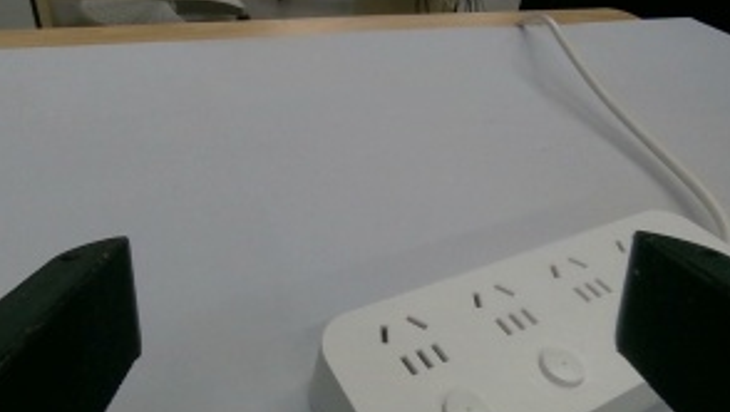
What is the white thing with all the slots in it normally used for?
plugging in electrical devices

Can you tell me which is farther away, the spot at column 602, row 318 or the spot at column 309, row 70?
spot at column 309, row 70

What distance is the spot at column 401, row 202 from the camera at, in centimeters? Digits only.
30.3

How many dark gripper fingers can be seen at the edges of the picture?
two

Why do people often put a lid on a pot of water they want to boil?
The lid keeps the heat in, so the water boils sooner.

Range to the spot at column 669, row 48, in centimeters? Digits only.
59.6

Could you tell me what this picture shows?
A white power strip with a white cord lies on a pale tabletop, with two dark gripper fingers at the sides of the view.

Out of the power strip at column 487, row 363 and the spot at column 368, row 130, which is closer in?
power strip at column 487, row 363

